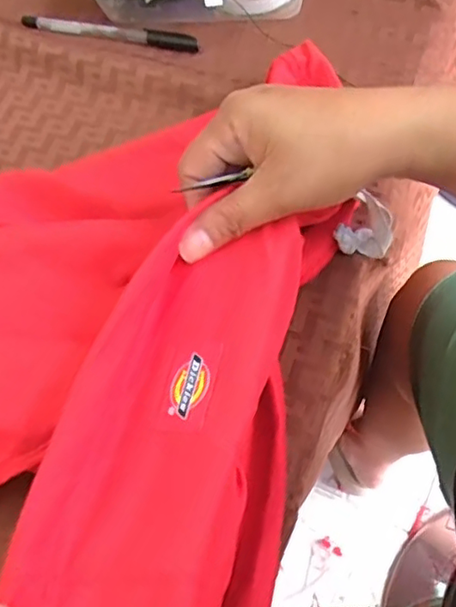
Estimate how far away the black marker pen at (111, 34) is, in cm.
45.1
